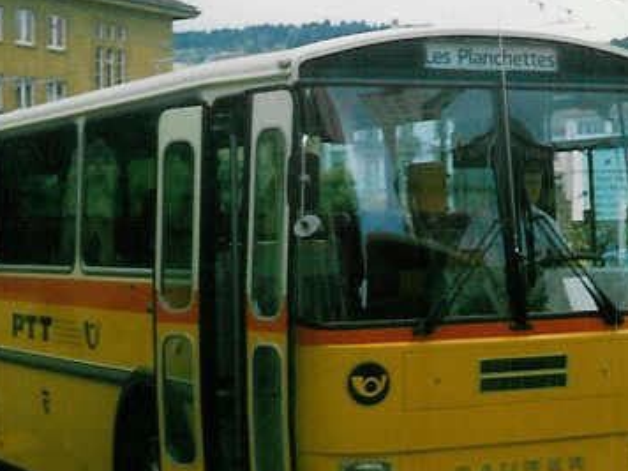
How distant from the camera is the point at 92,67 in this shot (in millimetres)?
18652

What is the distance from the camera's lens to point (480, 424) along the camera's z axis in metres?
7.38

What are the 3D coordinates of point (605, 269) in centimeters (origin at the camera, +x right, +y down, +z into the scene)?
(143, 16, 779)

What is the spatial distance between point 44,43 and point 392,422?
1487 centimetres

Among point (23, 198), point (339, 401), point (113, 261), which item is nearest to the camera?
point (339, 401)

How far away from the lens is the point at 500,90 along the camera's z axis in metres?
7.67

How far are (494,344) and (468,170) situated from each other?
2.72ft

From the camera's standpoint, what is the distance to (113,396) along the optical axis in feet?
30.4

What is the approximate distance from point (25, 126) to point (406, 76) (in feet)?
14.2

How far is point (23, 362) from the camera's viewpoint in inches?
431

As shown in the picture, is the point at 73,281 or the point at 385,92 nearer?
the point at 385,92

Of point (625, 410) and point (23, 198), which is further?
point (23, 198)

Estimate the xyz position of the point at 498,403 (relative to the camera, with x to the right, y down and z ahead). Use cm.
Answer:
(86, 78, 741)

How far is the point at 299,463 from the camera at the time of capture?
7237 millimetres

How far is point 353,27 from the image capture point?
7.91 m

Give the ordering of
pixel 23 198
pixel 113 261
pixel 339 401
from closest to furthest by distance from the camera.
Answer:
pixel 339 401 → pixel 113 261 → pixel 23 198

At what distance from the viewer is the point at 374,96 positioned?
7454mm

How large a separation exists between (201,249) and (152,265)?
758 mm

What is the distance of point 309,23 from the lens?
864 centimetres

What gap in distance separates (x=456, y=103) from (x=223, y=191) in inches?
50.2

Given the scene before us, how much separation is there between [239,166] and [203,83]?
668 millimetres

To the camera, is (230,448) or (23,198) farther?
(23,198)

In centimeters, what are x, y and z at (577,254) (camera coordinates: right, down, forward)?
(128, 9, 773)
